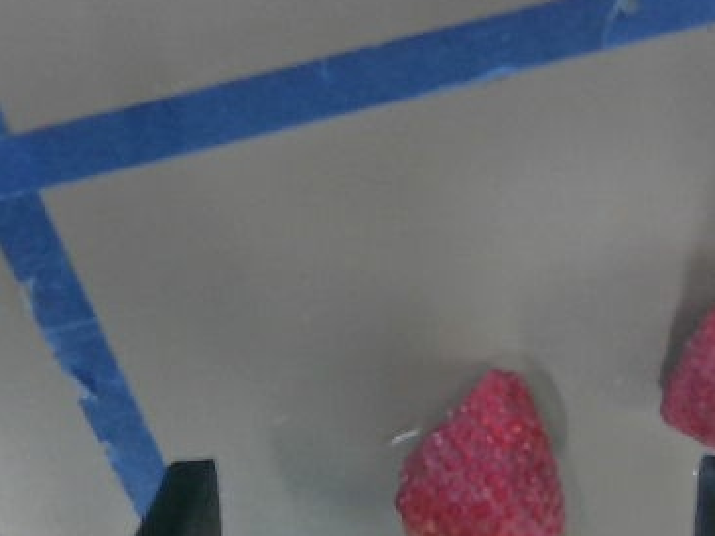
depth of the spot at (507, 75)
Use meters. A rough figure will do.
0.14
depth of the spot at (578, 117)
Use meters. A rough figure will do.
0.15
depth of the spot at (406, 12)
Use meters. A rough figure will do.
0.14
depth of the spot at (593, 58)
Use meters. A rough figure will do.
0.14
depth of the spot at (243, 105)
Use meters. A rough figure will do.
0.14
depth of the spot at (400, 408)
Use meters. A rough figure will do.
0.17
